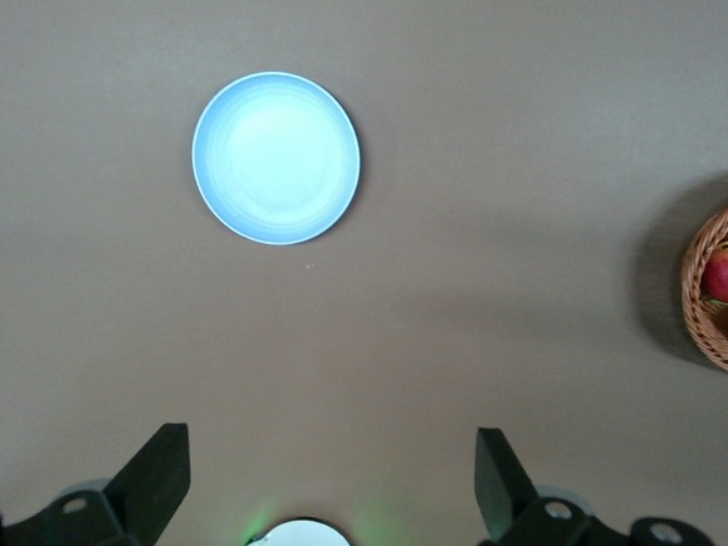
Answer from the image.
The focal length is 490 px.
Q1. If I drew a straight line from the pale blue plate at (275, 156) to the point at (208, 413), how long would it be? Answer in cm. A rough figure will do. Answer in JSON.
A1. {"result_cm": 38}

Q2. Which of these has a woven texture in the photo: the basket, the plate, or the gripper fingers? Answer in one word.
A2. Basket

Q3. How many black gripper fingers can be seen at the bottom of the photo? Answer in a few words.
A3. Two gripper fingers

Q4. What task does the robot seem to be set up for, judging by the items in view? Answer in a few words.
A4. Possibly moving fruit onto a plate

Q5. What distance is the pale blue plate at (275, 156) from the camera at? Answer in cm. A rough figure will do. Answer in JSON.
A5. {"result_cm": 59}

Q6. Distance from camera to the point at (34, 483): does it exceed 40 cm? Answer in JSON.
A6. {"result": true}

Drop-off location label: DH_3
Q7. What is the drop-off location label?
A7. The drop-off location label is DH_3.

